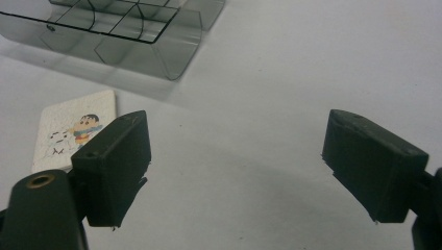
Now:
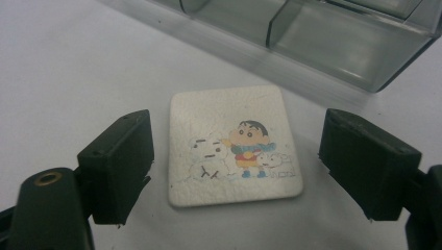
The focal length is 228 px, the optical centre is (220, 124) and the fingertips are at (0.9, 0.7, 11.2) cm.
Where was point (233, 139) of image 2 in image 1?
[76, 128]
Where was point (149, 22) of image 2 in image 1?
[36, 63]
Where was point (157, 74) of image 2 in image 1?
[38, 98]
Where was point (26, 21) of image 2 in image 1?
out of view
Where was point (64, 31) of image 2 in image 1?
out of view
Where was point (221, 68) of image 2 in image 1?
[82, 85]
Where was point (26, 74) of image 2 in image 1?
out of view
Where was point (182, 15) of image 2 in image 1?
[60, 54]
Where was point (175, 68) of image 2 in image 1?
[51, 91]
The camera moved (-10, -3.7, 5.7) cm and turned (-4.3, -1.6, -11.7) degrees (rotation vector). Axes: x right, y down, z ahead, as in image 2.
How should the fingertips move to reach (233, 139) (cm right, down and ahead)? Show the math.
In image 1: (76, 128)
Lens distortion: small
Without the rotation = (76, 128) rotated by (4.3, 1.6, 11.7) degrees = (88, 83)
Parallax in x = 88 - 233 = -145 px
Pixels from centre = 88 - 220 = -132 px
Depth = (focal length · move right - pixels from centre · move ahead) / parallax = (228 · (-10) - (-132) · 5.7) / (-145) = (-2280 - (-752.4)) / (-145) = -1527.6 / (-145) = 10.5 cm
Right of the camera = (x - centre x) · depth / focal length = (233 - 220) · 10.5 / 228 = 0.6 cm
Down from the camera = (y - centre y) · depth / focal length = (139 - 124) · 10.5 / 228 = 0.7 cm
From the fingertips = (right, down, depth) - fingertips = (0.6, 0.7, 10.5) - (0.9, 0.7, 11.2) = (-0.3, 0.0, -0.7) cm
Between the fingers? yes
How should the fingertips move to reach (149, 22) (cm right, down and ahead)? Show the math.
In image 1: (36, 63)
Lens distortion: small
Without the rotation = (36, 63) rotated by (4.3, 1.6, 11.7) degrees = (59, 10)
Parallax in x = 59 - 149 = -90 px
Pixels from centre = 59 - 220 = -161 px
Depth = (focal length · move right - pixels from centre · move ahead) / parallax = (228 · (-10) - (-161) · 5.7) / (-90) = (-2280 - (-917.7)) / (-90) = -1362.3 / (-90) = 15.1 cm
Right of the camera ≈ -4.8 cm
Down from the camera ≈ -6.9 cm
From the fingertips = (right, down, depth) - fingertips = (-4.8, -6.9, 15.1) - (0.9, 0.7, 11.2) = (-5.7, -7.6, 3.9) cm
Between the fingers? no
